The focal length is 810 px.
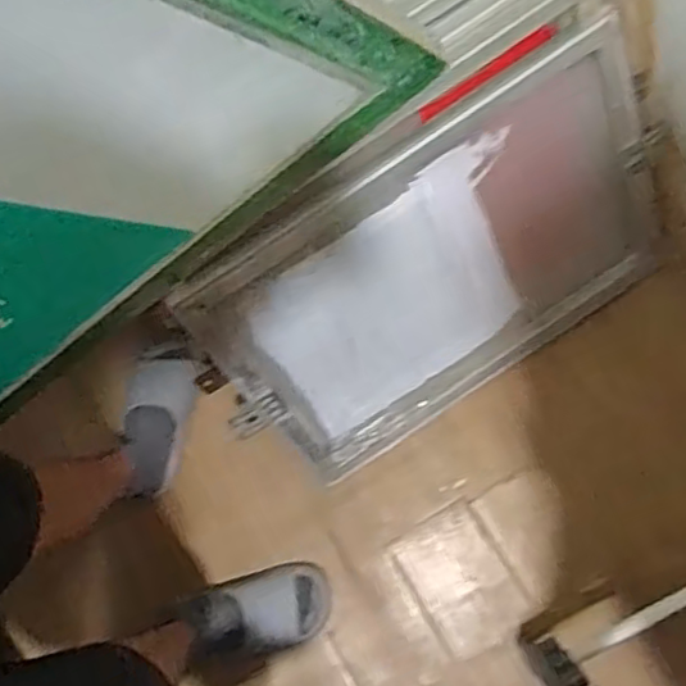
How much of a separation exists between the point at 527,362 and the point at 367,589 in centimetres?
45.1

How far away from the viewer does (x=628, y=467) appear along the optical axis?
4.035 ft

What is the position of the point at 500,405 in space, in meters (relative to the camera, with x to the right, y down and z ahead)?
(0.257, 0.102, 1.310)

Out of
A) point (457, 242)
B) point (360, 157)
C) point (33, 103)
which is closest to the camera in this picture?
point (33, 103)

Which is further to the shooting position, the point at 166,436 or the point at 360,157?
the point at 166,436

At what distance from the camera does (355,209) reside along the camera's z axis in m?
1.036

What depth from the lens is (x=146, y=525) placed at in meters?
1.304

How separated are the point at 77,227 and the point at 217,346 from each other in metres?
0.553

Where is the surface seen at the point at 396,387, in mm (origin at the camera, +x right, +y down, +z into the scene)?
(85, 71, 1275)

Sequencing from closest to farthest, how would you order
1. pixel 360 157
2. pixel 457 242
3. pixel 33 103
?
pixel 33 103
pixel 360 157
pixel 457 242

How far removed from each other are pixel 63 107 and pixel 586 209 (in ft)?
2.468

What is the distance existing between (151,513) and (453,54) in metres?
0.832

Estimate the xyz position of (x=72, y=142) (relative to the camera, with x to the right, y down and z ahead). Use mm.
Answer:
(-297, -220, 891)

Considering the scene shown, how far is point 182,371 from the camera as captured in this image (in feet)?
4.282

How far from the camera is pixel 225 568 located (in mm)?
1311

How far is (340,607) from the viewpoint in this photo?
1311 millimetres

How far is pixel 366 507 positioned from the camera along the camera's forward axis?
1320mm

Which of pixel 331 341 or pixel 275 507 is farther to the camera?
pixel 275 507

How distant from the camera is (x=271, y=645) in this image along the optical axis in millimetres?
1261

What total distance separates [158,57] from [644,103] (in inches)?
28.02

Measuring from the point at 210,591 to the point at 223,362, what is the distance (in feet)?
1.411

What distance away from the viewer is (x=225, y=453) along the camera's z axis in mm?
1313

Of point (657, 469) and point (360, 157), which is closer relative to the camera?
point (360, 157)
